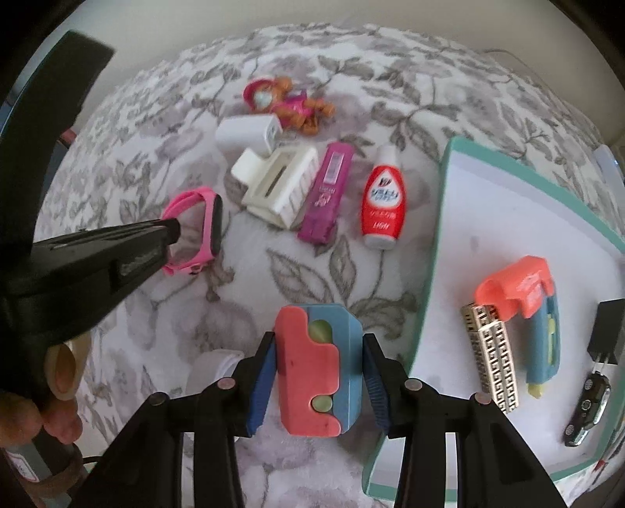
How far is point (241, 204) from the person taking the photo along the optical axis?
0.17m

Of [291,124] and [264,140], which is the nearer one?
[264,140]

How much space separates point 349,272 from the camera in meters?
0.15

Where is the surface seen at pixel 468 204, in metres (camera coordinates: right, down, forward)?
(0.109, -0.051, 0.143)

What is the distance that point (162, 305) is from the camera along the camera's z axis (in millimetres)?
165

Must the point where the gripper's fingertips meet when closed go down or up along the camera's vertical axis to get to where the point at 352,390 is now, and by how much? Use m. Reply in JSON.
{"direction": "down", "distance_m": 0.018}

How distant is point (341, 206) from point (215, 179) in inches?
4.40

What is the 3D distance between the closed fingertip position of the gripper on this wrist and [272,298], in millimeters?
44

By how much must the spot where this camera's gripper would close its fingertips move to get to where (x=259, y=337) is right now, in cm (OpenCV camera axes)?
(-3.8, 0.3, 2.0)

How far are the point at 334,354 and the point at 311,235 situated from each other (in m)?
0.08

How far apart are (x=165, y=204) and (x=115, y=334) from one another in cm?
13.6

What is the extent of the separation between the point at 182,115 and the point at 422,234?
0.30 metres

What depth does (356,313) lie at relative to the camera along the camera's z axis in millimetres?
144

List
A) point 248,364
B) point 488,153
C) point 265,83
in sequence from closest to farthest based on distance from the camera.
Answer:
1. point 248,364
2. point 488,153
3. point 265,83

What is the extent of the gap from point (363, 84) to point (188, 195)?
196 mm

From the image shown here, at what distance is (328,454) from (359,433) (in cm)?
2.5

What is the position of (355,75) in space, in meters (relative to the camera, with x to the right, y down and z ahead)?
(0.041, -0.211, 0.186)

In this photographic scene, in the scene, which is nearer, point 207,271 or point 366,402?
point 366,402

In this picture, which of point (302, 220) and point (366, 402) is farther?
point (302, 220)

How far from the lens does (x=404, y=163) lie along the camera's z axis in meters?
0.16

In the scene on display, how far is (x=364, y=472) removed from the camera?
0.11m

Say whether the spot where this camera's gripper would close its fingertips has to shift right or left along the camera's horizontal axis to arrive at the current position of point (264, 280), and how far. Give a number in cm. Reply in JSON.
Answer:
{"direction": "left", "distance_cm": 3.6}

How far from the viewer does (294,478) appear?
0.12 meters

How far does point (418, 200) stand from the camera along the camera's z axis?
152 mm

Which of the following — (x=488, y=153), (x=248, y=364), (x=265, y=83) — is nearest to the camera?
(x=248, y=364)

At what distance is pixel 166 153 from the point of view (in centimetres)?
20.2

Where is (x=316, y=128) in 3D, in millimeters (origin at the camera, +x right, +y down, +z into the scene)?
(-1, -120, 171)
